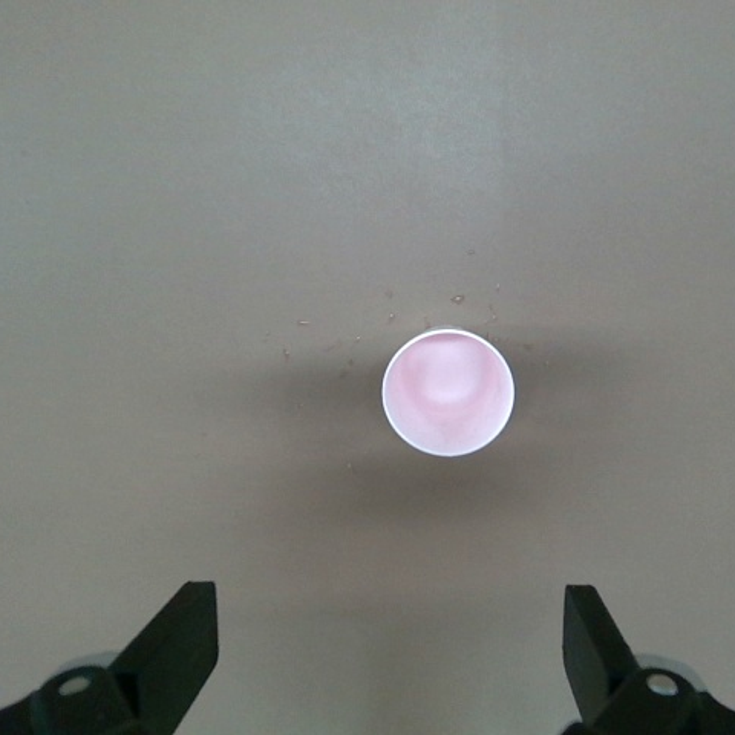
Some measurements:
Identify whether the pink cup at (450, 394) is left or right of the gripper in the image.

Right.

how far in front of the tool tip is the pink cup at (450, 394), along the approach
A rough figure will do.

About 0.25 m.

